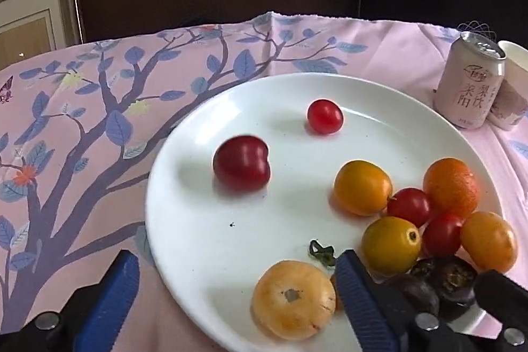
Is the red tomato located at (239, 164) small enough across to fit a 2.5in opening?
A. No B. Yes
B
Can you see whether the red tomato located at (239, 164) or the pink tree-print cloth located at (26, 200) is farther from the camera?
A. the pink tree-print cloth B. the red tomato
A
